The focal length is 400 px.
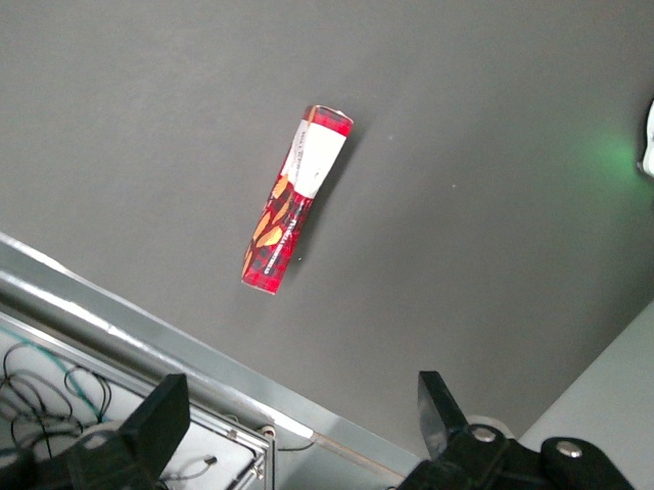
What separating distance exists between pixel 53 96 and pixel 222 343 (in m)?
0.368

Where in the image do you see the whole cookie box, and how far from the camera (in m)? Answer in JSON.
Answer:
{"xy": [296, 199], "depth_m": 0.410}

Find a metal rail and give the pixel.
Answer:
(153, 337)

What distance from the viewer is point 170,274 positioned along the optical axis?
0.528 metres

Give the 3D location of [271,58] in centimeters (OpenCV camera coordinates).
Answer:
(-7.0, -22.9, 47.1)

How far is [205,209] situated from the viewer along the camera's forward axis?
51.2 cm

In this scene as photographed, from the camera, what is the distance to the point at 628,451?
560mm

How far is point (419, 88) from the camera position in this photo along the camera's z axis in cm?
50.4

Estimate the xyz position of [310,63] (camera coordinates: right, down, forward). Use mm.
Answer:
(-24, -226, 478)

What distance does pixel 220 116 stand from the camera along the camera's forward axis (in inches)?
18.97

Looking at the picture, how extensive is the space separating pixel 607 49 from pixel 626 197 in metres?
0.214

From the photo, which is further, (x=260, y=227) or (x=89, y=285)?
(x=89, y=285)

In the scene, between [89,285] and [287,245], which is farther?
[89,285]

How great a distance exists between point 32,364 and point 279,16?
3.675ft

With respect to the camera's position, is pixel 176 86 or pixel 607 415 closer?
pixel 176 86

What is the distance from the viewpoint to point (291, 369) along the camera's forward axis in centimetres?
59.4

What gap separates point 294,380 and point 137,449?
509 millimetres

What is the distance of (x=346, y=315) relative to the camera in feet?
1.916

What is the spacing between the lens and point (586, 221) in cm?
59.3
